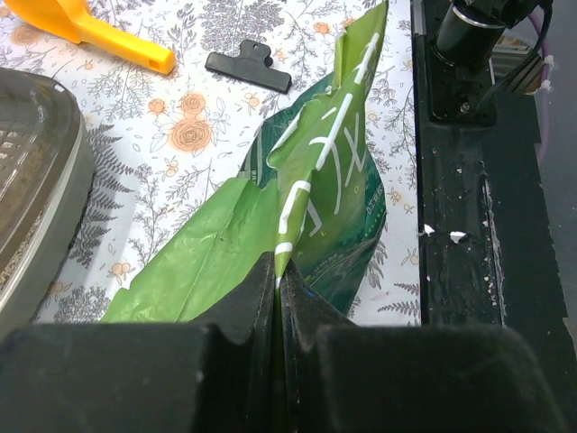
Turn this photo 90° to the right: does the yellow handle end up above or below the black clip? Above
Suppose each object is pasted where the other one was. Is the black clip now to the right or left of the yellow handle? Left
